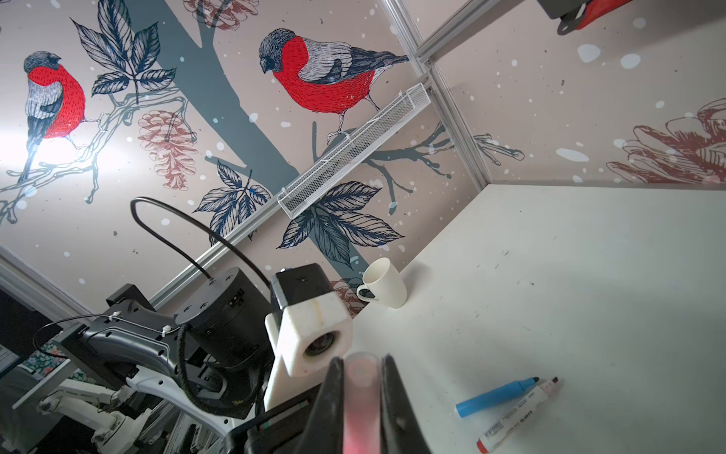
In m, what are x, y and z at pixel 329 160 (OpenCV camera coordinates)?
(-0.081, -0.150, 0.648)

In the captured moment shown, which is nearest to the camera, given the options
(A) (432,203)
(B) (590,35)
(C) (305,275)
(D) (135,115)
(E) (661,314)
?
(C) (305,275)

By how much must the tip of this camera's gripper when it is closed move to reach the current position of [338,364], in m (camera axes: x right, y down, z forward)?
(-0.008, -0.006, -0.008)

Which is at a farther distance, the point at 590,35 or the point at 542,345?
the point at 590,35

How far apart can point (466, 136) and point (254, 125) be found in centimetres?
60.8

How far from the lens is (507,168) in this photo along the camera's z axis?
75.3 cm

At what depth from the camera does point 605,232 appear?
444 mm

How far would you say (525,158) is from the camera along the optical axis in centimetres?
68.1

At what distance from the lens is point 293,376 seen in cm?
12.9

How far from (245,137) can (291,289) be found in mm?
597

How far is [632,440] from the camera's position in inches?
10.33

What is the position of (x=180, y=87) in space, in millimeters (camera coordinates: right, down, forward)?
(-406, -287, 572)

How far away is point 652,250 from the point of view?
378mm

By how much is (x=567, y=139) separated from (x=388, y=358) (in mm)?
687

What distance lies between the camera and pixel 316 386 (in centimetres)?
17.4

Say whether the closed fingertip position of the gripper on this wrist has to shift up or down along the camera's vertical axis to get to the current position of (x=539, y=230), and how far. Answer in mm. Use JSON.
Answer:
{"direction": "up", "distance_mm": 38}

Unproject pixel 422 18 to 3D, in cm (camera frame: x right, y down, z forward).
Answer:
(15.7, -49.1, 65.1)

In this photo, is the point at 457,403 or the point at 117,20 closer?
the point at 457,403

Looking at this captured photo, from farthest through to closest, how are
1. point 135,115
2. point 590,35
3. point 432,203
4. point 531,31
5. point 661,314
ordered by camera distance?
point 432,203
point 135,115
point 531,31
point 590,35
point 661,314

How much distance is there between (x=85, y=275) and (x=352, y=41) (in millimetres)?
820

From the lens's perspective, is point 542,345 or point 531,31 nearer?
point 542,345

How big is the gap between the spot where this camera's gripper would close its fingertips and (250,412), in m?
0.219

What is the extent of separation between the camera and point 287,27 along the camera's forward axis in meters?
0.621

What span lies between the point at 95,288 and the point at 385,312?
67.4 cm

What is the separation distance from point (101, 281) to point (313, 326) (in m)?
0.732

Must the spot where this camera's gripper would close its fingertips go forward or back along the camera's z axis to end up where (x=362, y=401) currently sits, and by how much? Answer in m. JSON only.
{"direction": "back", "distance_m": 0.017}

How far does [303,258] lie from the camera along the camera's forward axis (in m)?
0.719
